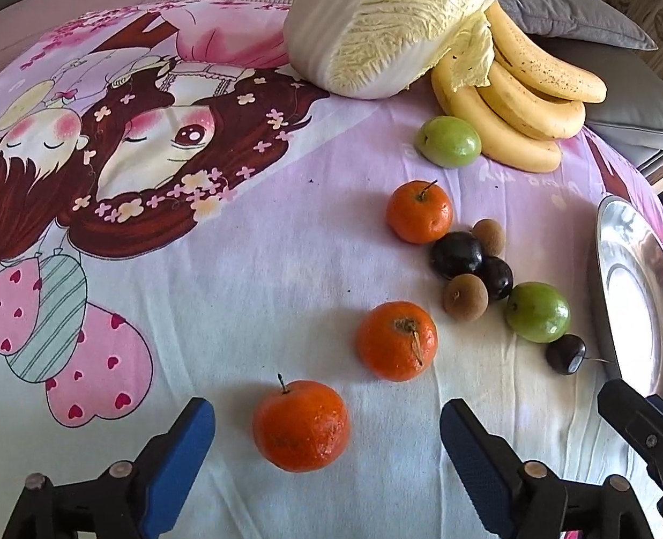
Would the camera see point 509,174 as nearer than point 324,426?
No

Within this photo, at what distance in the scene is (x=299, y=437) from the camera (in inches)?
4.14

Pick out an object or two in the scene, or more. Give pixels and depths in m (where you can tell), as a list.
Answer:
- napa cabbage (380, 20)
- cartoon-print cloth (165, 294): 0.148 m
- cherry (566, 354): 0.168 m

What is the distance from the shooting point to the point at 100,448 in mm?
110

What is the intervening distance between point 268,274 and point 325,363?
2.08 inches

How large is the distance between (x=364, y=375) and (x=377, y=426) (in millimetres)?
26

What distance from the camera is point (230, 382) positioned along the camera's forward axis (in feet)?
0.454

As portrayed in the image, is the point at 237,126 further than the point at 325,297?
Yes

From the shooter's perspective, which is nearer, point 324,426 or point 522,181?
point 324,426

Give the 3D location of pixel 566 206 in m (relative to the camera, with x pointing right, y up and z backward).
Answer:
(0.217, 0.066, -0.245)

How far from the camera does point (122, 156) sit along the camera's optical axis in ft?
0.582

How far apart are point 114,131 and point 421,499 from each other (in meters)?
0.298

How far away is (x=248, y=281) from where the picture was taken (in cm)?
16.0

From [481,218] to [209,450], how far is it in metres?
0.217

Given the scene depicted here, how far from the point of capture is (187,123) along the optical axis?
0.631 ft

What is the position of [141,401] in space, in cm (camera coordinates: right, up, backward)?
(-8.9, -5.9, -12.5)

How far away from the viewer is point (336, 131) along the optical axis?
214mm

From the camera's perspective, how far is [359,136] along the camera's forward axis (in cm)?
21.6
